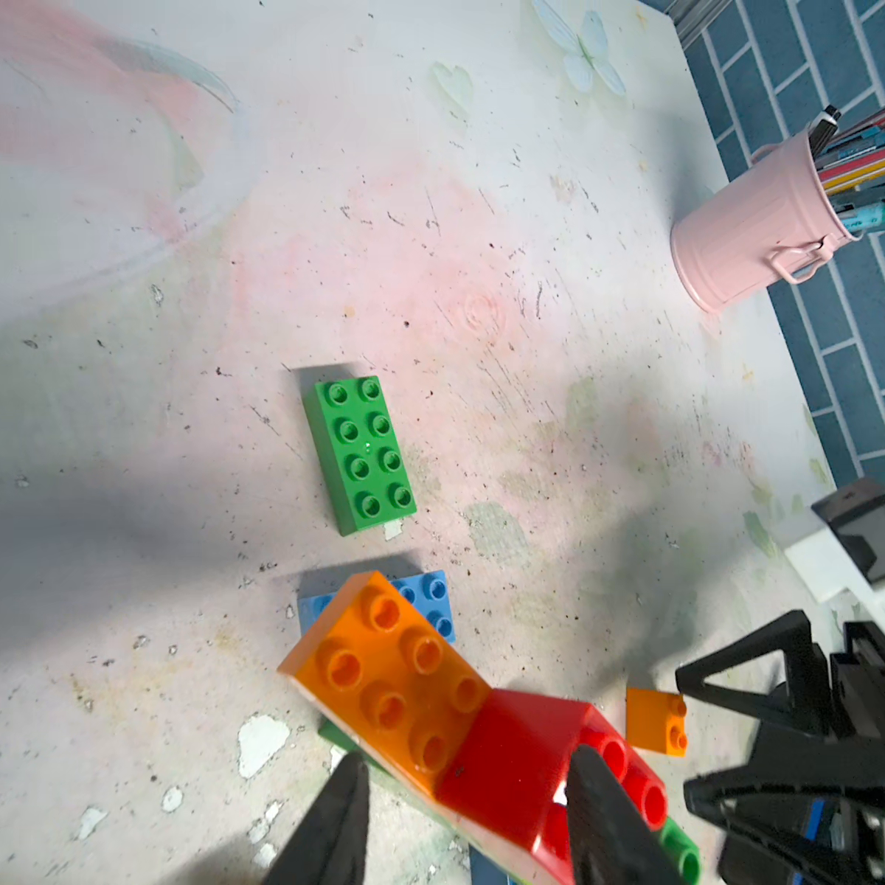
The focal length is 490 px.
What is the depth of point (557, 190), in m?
0.376
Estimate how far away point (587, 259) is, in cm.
37.9
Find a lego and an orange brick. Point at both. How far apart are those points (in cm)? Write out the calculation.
Lego: pixel (349, 422), depth ≈ 21.7 cm
Orange brick: pixel (375, 661), depth ≈ 12.0 cm
Difference in the image plane ≈ 7.0 cm
Depth difference = 21.7 - 12.0 = 9.7 cm
Straight-line distance = sqrt(difference in the image plane^2 + depth difference^2) = sqrt(7.0^2 + 9.7^2) = 12.0 cm
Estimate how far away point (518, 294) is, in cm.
32.8
